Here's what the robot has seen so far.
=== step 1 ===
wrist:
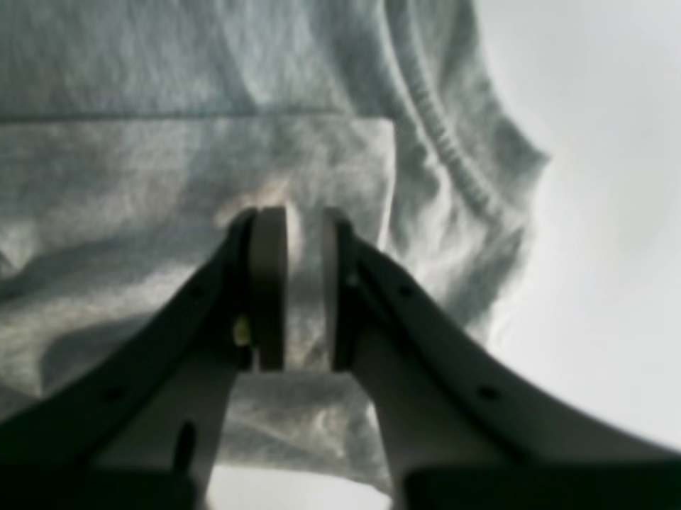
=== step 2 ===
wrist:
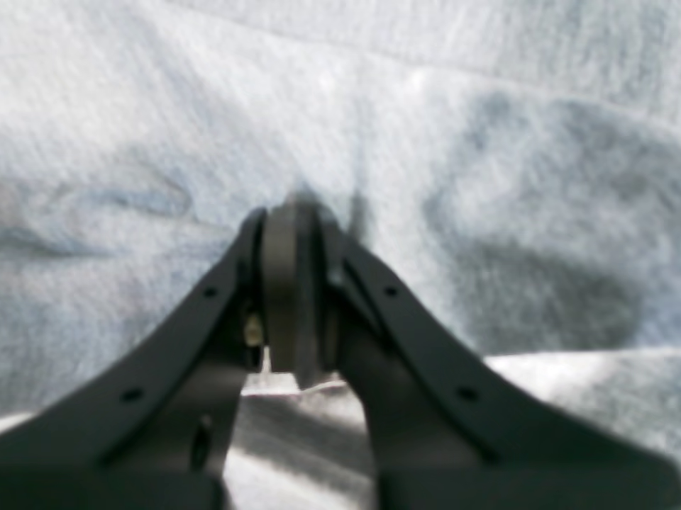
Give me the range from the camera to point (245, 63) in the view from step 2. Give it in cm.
It's roughly 12 cm from the lens.
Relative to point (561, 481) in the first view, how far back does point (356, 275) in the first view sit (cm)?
Around 5 cm, I think.
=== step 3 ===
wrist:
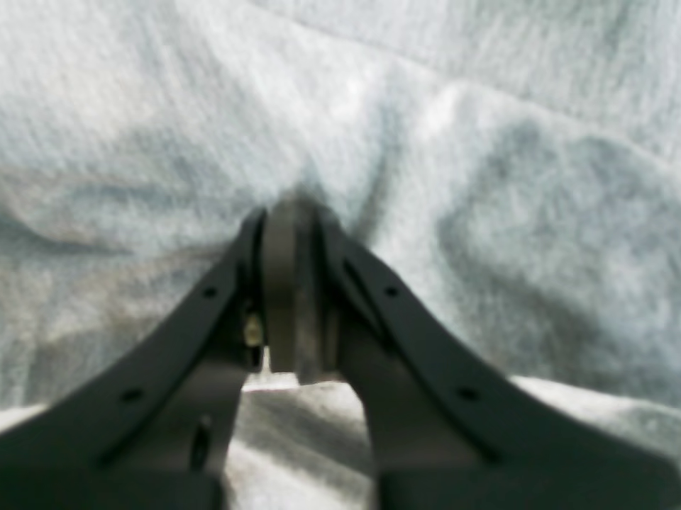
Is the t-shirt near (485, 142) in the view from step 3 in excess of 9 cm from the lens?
Yep.
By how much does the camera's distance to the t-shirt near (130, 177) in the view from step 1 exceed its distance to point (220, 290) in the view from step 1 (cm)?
Depth difference is 5 cm.
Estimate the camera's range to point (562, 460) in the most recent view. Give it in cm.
The depth is 5 cm.
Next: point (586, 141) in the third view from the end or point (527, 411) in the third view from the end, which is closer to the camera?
It looks like point (527, 411) in the third view from the end is nearer.
